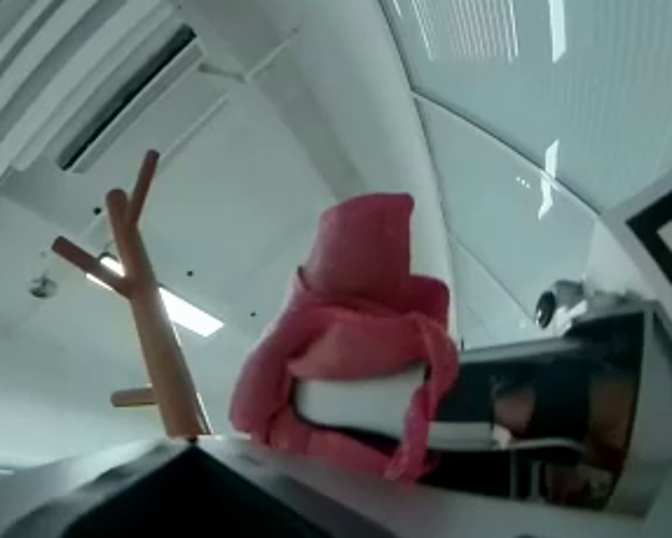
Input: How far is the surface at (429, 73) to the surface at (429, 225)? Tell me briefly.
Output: Looks like 1.47 m.
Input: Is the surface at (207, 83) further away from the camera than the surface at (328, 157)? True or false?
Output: false
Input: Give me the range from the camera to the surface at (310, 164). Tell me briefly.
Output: 2.87 m from the camera.
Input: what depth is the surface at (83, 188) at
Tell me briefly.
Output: Looks like 1.83 m.
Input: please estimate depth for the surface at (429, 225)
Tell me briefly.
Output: Around 2.82 m.
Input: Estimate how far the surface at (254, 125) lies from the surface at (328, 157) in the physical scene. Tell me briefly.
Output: Best guess: 0.77 m.
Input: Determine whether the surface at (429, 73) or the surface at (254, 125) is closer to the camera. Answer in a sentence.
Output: The closer one is the surface at (429, 73).
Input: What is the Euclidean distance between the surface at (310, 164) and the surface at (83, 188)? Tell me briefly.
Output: Best guess: 1.76 m.
